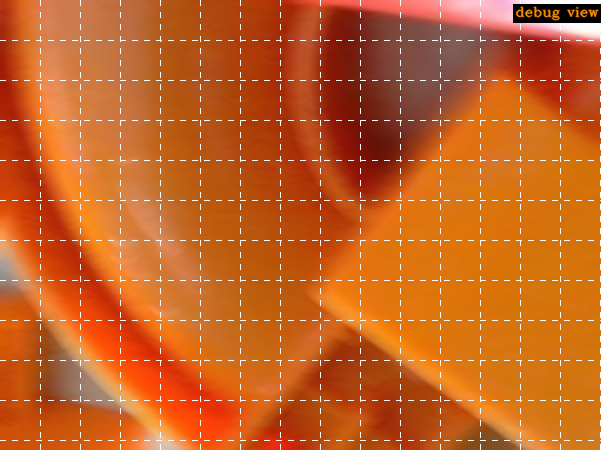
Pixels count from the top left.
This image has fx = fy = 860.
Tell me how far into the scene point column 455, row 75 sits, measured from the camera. 7.2 cm
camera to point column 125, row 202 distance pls 7.9 cm
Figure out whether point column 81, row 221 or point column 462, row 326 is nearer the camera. Point column 462, row 326
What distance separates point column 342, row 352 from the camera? 7.1 cm
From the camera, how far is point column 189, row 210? 7.8 cm
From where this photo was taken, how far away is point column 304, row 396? 7.2 cm
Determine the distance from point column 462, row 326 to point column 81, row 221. 4.1 cm
